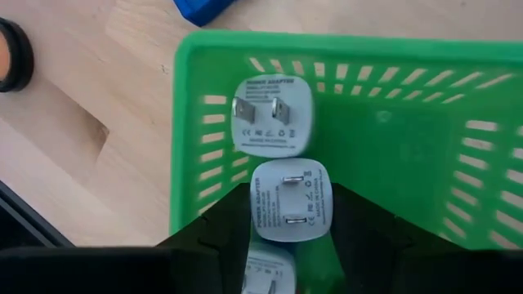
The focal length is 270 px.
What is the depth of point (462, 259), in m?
0.04
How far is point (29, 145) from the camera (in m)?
0.18
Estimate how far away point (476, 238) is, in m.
0.11
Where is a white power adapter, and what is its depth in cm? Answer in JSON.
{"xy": [270, 278], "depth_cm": 11.4}
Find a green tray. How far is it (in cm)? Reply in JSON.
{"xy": [418, 142], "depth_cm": 11.8}
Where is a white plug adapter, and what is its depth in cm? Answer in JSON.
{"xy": [273, 107], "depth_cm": 8.4}
